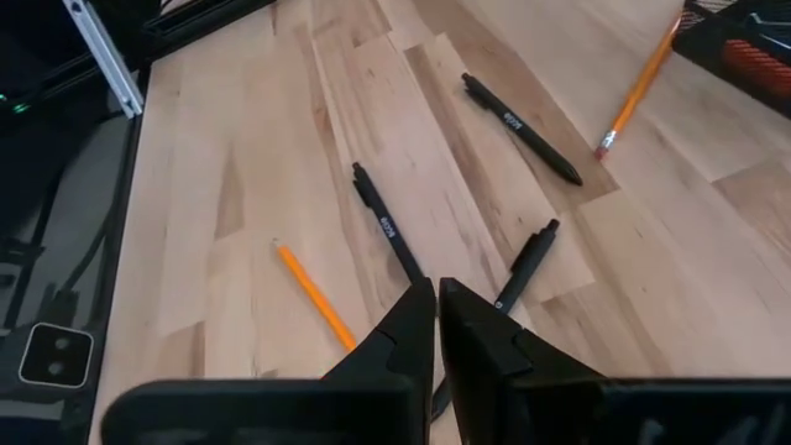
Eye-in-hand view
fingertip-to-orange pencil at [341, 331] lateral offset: 0.050 m to the left.
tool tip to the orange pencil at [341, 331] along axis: 0.121 m.
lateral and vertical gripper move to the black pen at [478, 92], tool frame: 0.049 m to the right and 0.042 m up.
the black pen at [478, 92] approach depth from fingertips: 0.241 m.
